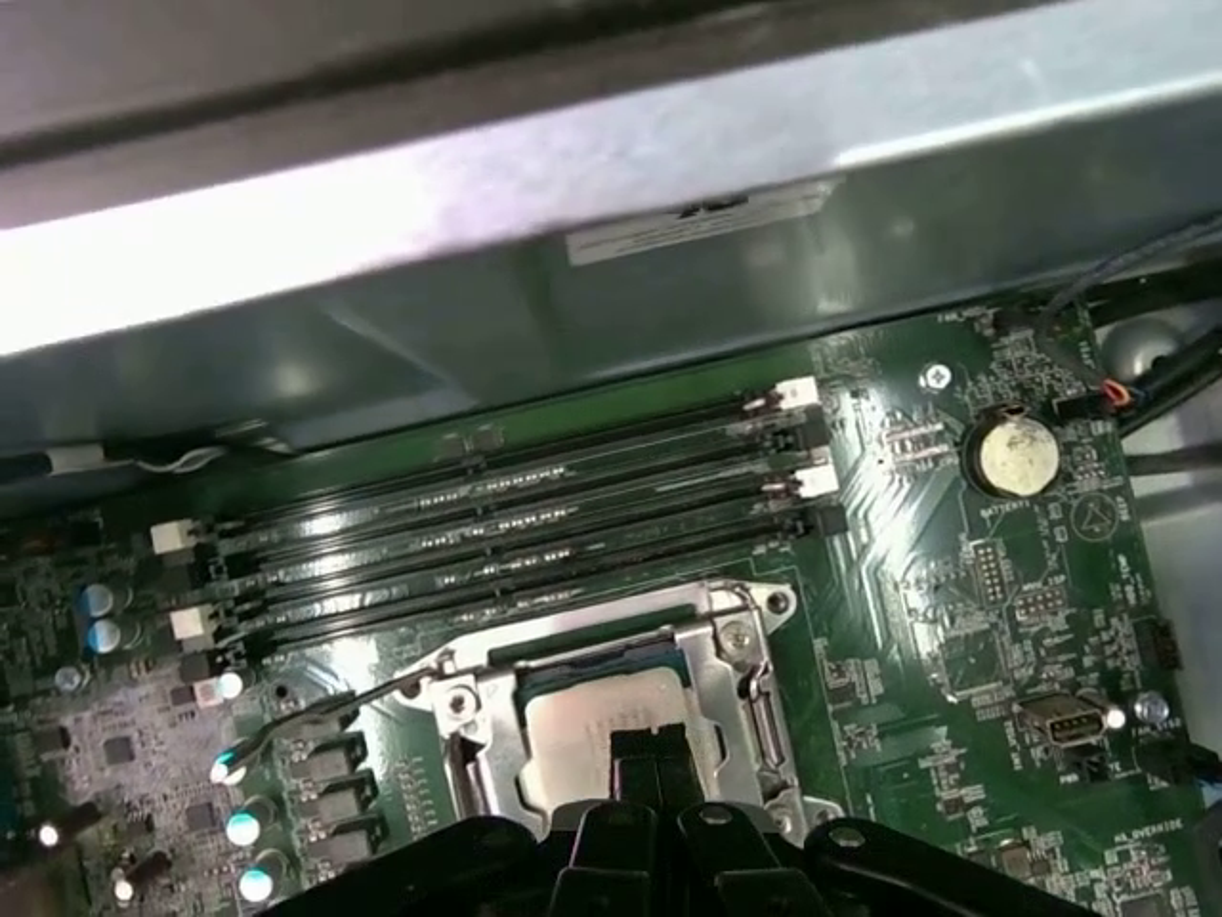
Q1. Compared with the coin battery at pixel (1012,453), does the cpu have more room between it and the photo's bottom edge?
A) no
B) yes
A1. A

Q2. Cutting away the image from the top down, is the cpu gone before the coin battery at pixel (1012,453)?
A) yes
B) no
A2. B

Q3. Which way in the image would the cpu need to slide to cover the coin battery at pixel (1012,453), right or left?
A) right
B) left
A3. A

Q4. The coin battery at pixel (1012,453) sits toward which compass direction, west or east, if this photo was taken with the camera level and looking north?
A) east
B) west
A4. A

